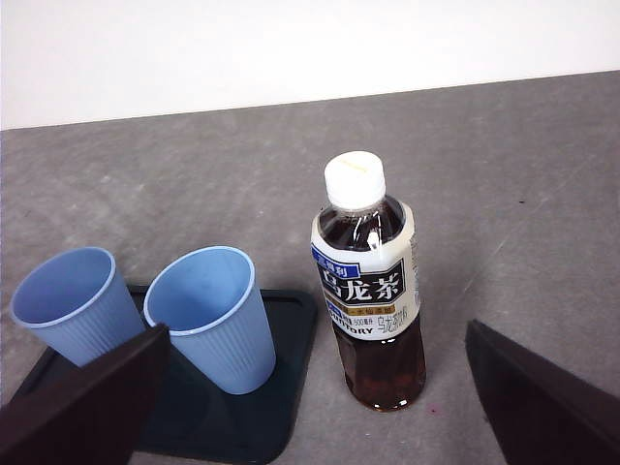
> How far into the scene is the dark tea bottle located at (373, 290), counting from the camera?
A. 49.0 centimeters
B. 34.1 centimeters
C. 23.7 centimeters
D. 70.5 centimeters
C
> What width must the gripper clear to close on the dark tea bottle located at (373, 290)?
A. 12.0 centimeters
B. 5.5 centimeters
B
